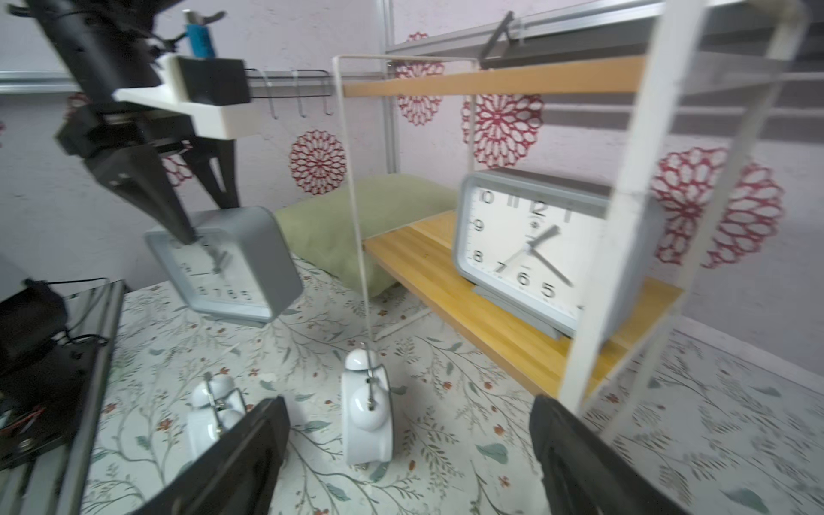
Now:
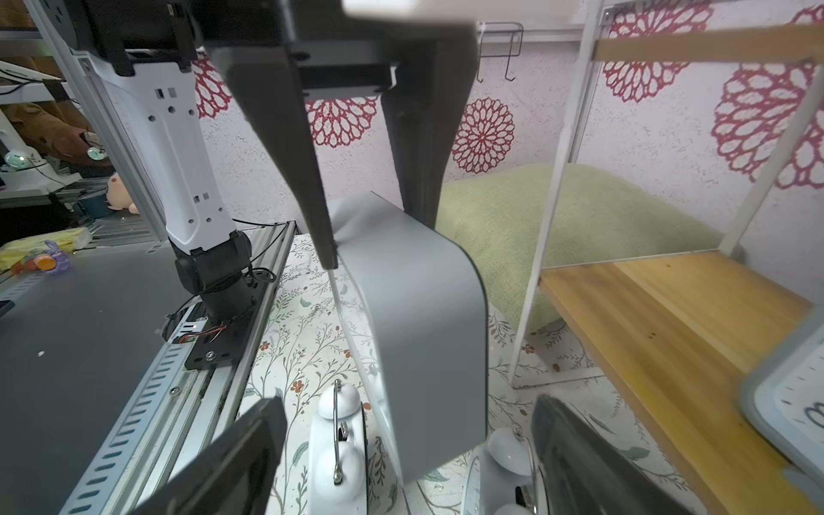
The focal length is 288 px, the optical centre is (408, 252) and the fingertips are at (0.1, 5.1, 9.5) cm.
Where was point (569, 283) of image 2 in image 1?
[381, 243]
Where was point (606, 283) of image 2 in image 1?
[403, 237]
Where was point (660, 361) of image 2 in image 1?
[429, 266]
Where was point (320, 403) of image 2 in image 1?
[192, 398]
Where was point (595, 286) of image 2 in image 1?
[397, 241]
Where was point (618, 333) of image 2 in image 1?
[407, 260]
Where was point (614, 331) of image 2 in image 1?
[405, 260]
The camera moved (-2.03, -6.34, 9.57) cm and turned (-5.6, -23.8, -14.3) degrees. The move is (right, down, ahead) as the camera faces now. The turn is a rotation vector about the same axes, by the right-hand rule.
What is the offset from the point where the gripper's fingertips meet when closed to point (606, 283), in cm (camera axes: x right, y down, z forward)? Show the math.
In image 1: (403, 237)
Lens distortion: small
With the camera's turn undone = (403, 237) rotated by (5.6, 23.8, 14.3) degrees = (537, 221)
Disparity in x = 537 − 606 = -69 px
Pixels from centre = 537 − 408 = 129 px
Depth = (focal length × move right − pixels from centre × move ahead) ÷ disparity = (288 × (-2.03) − 129 × 9.57) ÷ (-69) = (-584.64 − 1234.53) ÷ (-69) = -1819.17 ÷ (-69) = 26.4 cm
Right of the camera ≈ 18.1 cm
Down from the camera ≈ 2.7 cm
From the fingertips = (right, down, depth) − fingertips = (18.1, 2.7, 26.4) − (0.1, 5.1, 9.5) = (18.0, -2.4, 16.9) cm
Between the fingers? no
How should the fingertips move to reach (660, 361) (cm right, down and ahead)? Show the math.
In image 1: (429, 266)
Lens distortion: small
With the camera's turn undone = (429, 266) rotated by (5.6, 23.8, 14.3) degrees = (558, 259)
Disparity in x = 558 − 660 = -102 px
Pixels from centre = 558 − 408 = 150 px
Depth = (focal length × move right − pixels from centre × move ahead) ÷ disparity = (288 × (-2.03) − 150 × 9.57) ÷ (-102) = (-584.64 − 1435.5) ÷ (-102) = -2020.14 ÷ (-102) = 19.8 cm
Right of the camera ≈ 17.3 cm
Down from the camera ≈ 7.0 cm
From the fingertips = (right, down, depth) − fingertips = (17.3, 7.0, 19.8) − (0.1, 5.1, 9.5) = (17.2, 1.9, 10.3) cm
Between the fingers? no
